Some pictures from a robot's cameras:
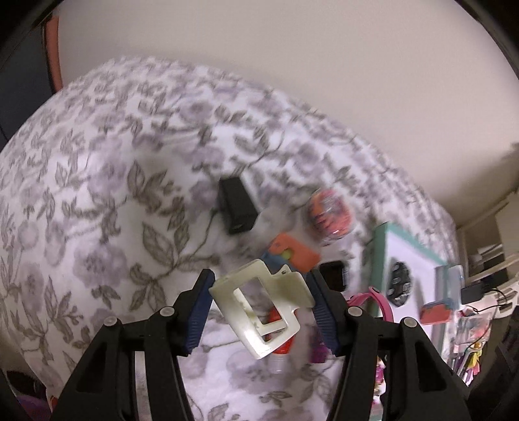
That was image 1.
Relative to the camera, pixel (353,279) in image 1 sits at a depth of 23.9 cm.
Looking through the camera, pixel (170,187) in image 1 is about 22.7 cm away.
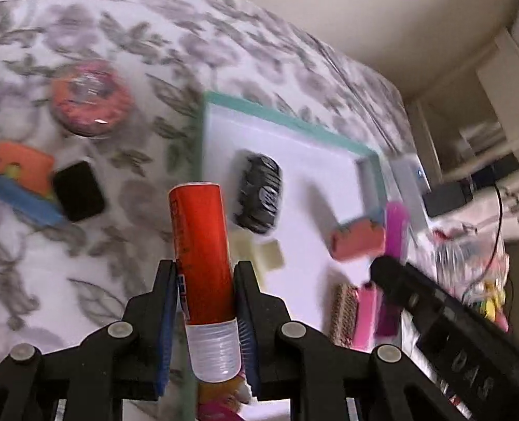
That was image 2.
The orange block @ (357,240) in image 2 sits 29.2 cm from the camera.
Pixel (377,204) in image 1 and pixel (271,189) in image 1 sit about 20.1 cm from each other.
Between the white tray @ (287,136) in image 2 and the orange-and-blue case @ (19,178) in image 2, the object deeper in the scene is the white tray.
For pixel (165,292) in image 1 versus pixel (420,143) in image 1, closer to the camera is pixel (165,292) in image 1.
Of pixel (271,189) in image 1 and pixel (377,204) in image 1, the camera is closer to pixel (271,189) in image 1.
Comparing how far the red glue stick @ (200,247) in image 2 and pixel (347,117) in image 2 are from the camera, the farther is pixel (347,117) in image 2.
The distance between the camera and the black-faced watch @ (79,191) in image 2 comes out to 17.2 cm.
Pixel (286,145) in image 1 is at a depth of 30.7 cm.
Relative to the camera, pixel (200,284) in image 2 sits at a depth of 10.9 cm.
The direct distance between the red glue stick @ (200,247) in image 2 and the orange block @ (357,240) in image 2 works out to 21.4 cm.
